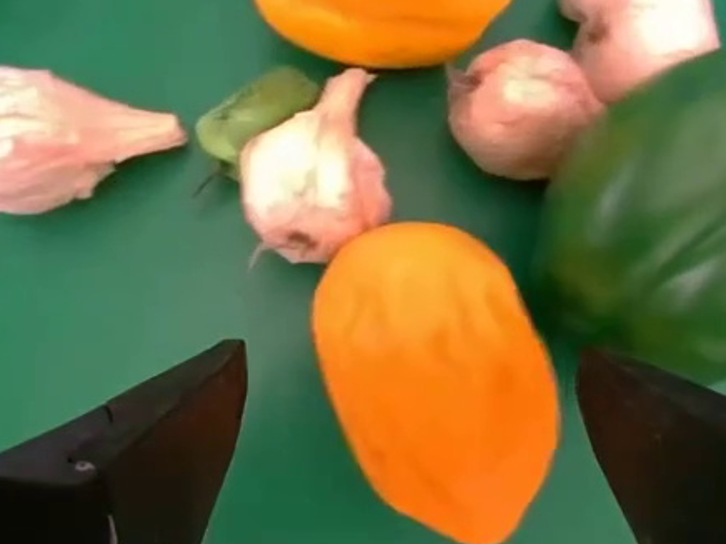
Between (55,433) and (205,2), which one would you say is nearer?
(55,433)

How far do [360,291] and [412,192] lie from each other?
0.065m

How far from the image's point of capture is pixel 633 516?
86 mm

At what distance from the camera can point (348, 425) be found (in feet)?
0.407

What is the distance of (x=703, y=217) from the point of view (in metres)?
0.115

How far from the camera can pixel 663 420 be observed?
0.077m

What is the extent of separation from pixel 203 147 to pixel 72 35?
0.071 m

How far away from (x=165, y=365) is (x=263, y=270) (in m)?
0.040

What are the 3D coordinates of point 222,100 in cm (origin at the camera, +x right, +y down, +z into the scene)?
(-4.8, -5.8, 18.1)

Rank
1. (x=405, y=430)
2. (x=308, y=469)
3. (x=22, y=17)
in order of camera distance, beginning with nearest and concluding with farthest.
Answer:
(x=405, y=430)
(x=308, y=469)
(x=22, y=17)

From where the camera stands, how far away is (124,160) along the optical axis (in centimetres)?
17.1

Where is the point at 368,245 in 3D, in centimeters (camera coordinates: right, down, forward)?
(0.1, -0.6, 13.2)

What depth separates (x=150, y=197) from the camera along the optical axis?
16.9cm

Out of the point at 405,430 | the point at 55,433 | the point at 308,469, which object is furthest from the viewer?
the point at 308,469

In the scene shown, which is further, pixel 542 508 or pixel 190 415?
pixel 542 508

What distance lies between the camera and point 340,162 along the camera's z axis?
14.3 centimetres

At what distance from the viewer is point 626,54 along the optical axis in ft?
0.544

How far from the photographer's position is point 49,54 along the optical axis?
17.8 centimetres

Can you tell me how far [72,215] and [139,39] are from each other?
6.7 cm

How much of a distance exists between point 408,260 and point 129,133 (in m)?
0.097

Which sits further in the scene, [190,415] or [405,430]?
[405,430]

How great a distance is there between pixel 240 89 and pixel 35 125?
64 millimetres

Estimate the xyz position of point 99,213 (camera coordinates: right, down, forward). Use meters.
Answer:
(-0.083, -0.018, 0.166)
